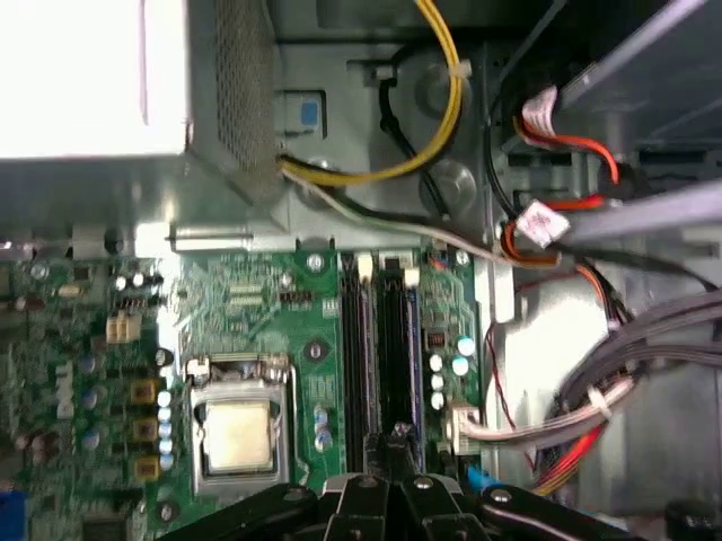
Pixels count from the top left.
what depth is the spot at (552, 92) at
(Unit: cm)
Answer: 16.2
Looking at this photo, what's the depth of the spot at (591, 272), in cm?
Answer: 19.5
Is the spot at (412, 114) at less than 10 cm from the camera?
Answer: No
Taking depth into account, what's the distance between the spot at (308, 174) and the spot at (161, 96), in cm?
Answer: 12.5
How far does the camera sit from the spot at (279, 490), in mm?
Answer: 105
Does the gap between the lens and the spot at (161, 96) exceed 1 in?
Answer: Yes
